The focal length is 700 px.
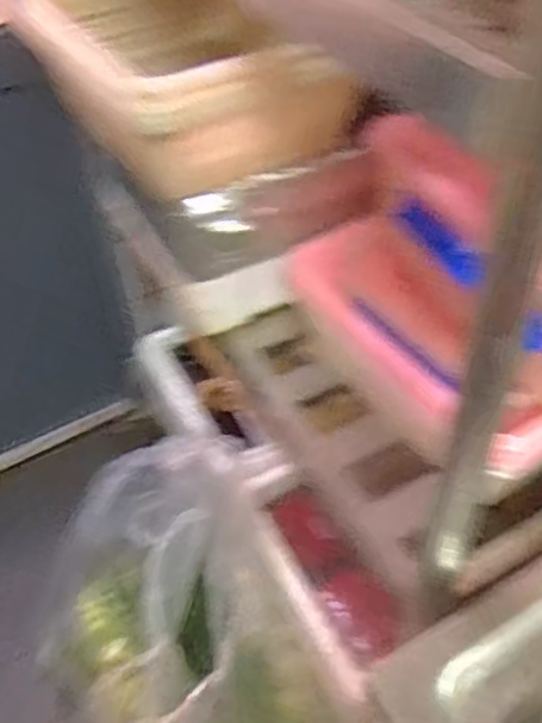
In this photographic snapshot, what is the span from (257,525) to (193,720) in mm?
278

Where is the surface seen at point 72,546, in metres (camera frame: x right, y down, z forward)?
(-0.341, 0.317, 1.216)

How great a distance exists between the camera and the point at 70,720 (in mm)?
1218

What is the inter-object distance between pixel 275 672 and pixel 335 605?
0.130m

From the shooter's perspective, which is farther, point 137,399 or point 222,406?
point 137,399

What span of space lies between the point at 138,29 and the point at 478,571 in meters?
0.782

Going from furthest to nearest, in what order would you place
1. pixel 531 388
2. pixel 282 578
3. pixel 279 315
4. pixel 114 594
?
pixel 114 594 → pixel 282 578 → pixel 279 315 → pixel 531 388

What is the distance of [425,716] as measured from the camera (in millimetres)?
581

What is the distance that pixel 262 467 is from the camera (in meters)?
1.154

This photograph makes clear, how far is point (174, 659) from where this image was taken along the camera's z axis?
41.96 inches

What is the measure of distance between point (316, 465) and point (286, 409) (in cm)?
8.4

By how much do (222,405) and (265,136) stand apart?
589mm

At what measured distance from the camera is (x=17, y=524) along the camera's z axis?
1524mm

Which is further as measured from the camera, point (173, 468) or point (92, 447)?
point (92, 447)

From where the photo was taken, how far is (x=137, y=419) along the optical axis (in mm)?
1659

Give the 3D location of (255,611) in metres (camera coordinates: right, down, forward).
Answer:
(-0.023, 0.369, 1.047)

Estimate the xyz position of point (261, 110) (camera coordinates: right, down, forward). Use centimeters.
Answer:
(-1.0, -25.6, 71.0)

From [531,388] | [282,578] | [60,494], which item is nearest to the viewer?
[531,388]

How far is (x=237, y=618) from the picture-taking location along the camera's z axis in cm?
104.0

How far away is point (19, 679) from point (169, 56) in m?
1.096

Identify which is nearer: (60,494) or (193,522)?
(193,522)

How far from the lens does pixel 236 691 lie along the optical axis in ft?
3.362

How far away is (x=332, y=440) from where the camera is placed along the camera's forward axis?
0.900 metres
